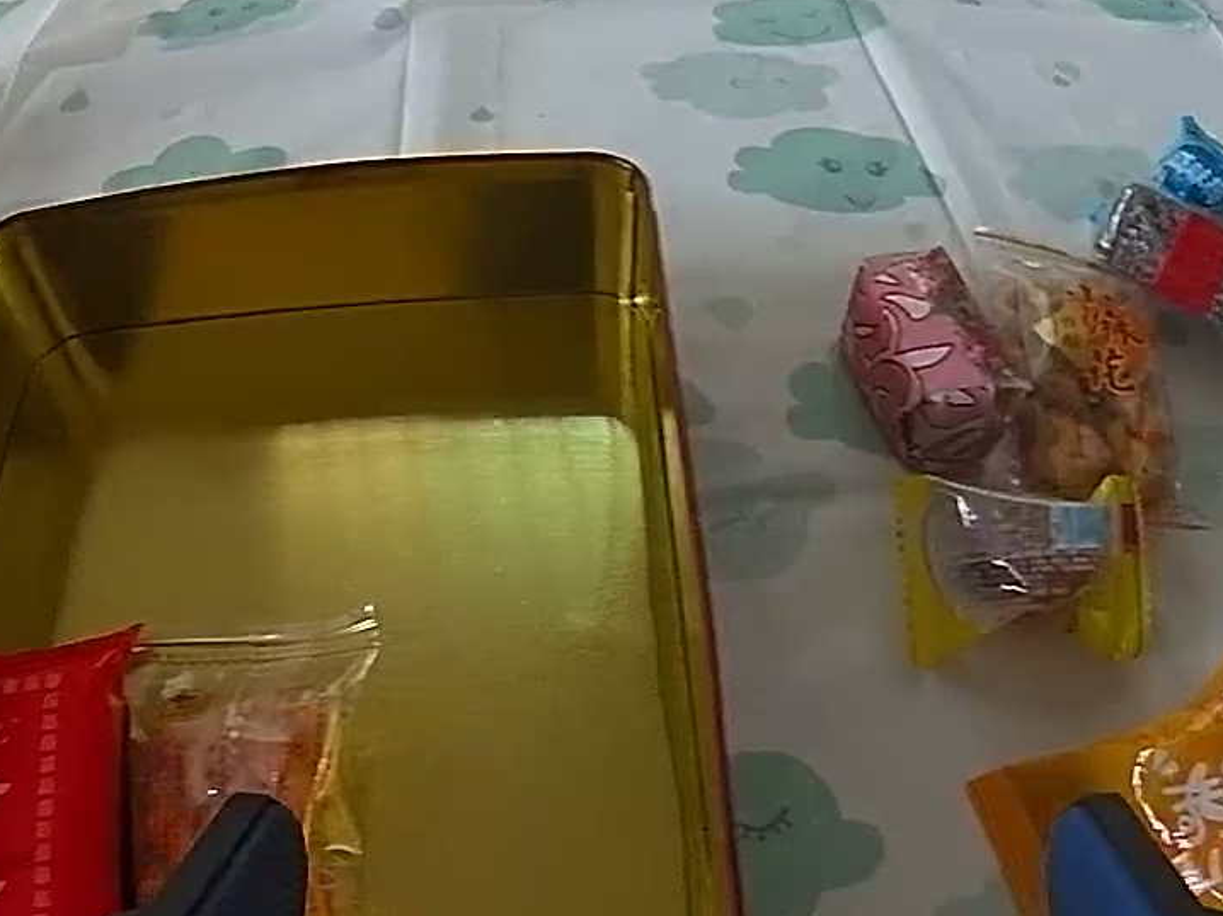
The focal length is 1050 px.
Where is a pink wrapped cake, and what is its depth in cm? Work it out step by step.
Position in the image: (915, 365)
Opposite edges: (868, 258), (983, 467)
Size in the image = √((983 − 868)² + (467 − 258)²) = 239 px
Real size ≈ 5.8 cm
Depth = focal length × real size / size in the image = 1050 × 5.8 / 239 = 25.5 cm
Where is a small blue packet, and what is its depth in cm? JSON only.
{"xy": [1208, 164], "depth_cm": 29.0}
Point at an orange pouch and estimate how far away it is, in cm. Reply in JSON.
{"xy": [1196, 816], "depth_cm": 17.7}
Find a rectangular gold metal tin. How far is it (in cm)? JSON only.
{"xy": [343, 322], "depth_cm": 27.2}
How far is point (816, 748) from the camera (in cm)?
21.4
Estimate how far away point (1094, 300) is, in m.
0.264
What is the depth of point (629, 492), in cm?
24.6
